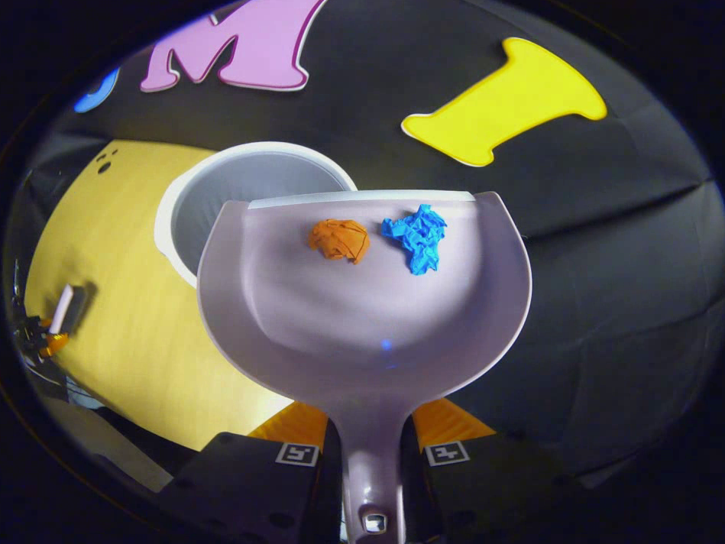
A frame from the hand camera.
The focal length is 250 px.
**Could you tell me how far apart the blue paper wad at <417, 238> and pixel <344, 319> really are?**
78 mm

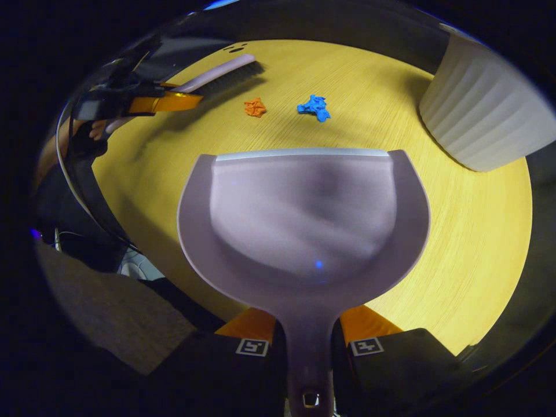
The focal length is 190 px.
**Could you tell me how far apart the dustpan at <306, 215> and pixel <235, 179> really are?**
80 mm

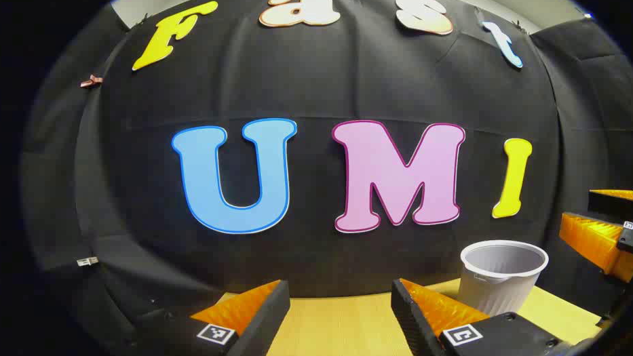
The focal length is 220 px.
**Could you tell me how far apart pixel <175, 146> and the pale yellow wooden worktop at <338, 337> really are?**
715 mm

